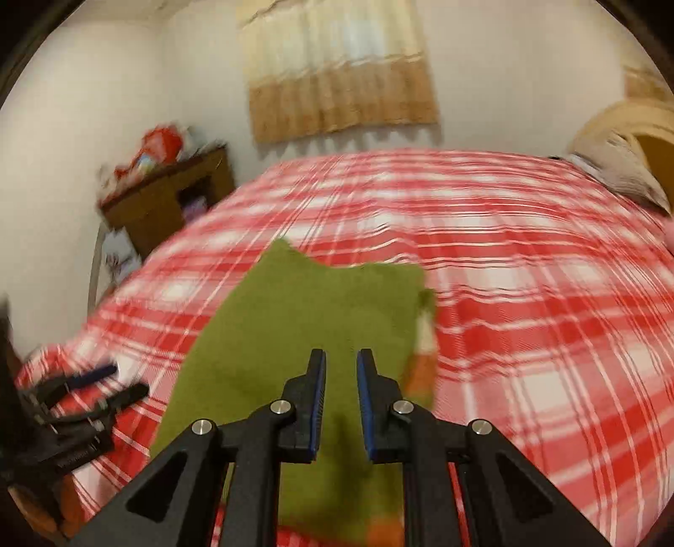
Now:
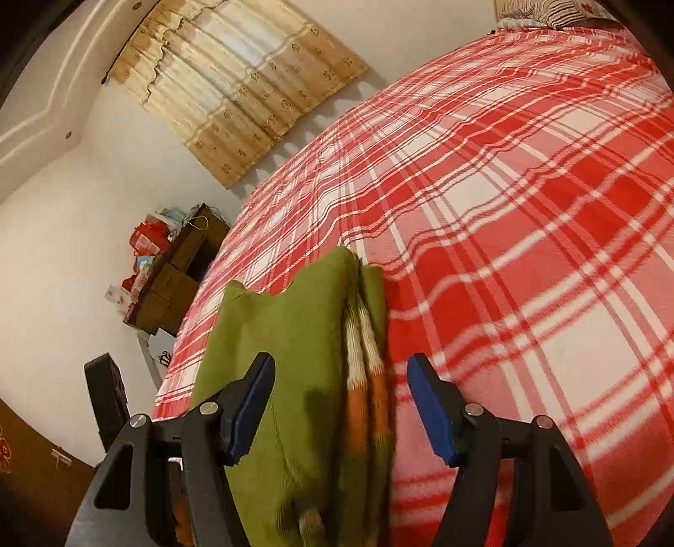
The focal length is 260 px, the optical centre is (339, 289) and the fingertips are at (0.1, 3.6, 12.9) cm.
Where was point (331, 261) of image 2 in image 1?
[417, 272]
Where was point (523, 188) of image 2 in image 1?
[534, 294]
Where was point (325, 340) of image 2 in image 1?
[399, 324]
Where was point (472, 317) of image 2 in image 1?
[488, 347]
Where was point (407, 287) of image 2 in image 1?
[447, 313]
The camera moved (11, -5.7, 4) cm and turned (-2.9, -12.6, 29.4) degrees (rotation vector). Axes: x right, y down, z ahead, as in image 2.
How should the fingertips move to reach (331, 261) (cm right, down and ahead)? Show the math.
Match in image 1: (417, 272)
Lens distortion: small
Corrected for the turn = (417, 272) rotated by (2.9, 12.6, -29.4) degrees = (459, 202)
Disparity in x = 459 - 331 = 128 px
Pixels from centre = 459 - 339 = 120 px
Depth = (focal length · move right - pixels from centre · move ahead) / disparity = (260 · 11 - 120 · 4) / 128 = (2860 - 480) / 128 = 2380 / 128 = 18.6 cm
Right of the camera = (x - centre x) · depth / focal length = (331 - 339) · 18.6 / 260 = -0.6 cm
Down from the camera = (y - centre y) · depth / focal length = (261 - 289) · 18.6 / 260 = -2.0 cm
From the fingertips = (right, down, depth) - fingertips = (-0.6, -2.0, 18.6) - (0.1, 3.6, 12.9) = (-0.7, -5.6, 5.7) cm
Would the fingertips close on that exact spot? no
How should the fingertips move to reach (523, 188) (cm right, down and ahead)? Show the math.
Match in image 1: (534, 294)
Lens distortion: too large to triangulate
Depth by eye ≈ 15.1 cm
Right of the camera ≈ 14.2 cm
Down from the camera ≈ -7.8 cm
From the fingertips = (right, down, depth) - fingertips = (14.2, -7.8, 15.1) - (0.1, 3.6, 12.9) = (14.1, -11.4, 2.2) cm
Would the fingertips close on that exact spot? no
